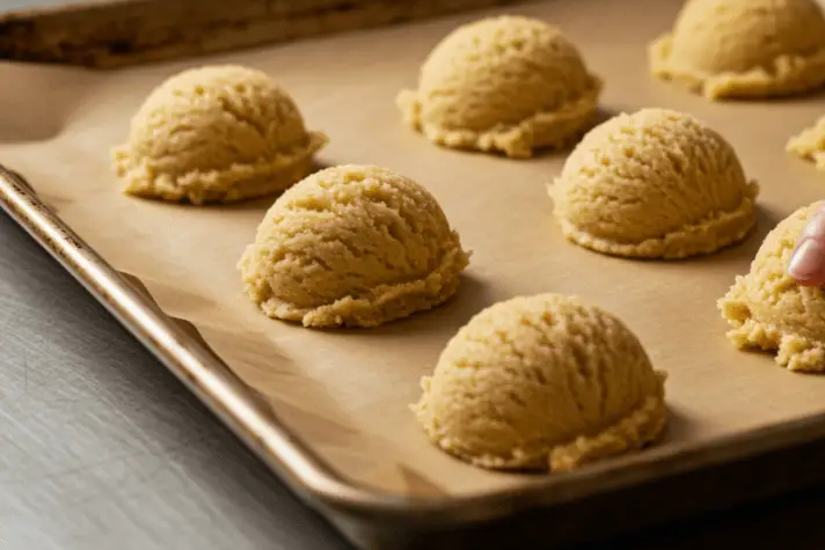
**Question:** What size is the raw cookie dough at <542, 387> along its longest edge?
**Answer:** about 61 mm

**Question:** what depth is the raw cookie dough at <542, 387> at
**Answer:** about 631 mm

